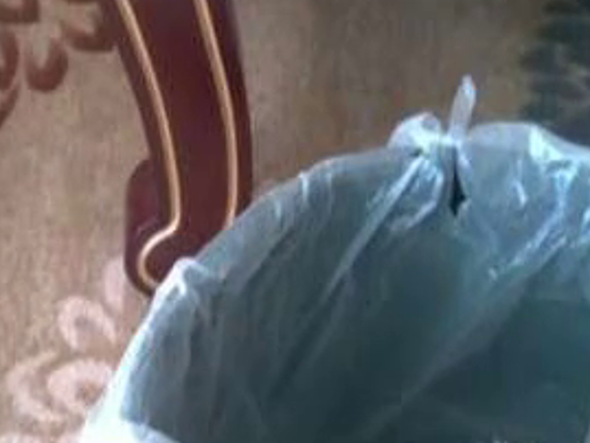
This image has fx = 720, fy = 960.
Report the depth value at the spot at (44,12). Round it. About 79 centimeters from the camera.
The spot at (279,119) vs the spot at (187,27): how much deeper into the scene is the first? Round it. Looks like 26 centimeters.
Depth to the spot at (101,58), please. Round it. The spot at (101,58) sits about 76 centimeters away.
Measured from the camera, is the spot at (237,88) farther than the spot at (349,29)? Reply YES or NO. NO
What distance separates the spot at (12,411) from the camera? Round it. 55 centimeters from the camera.
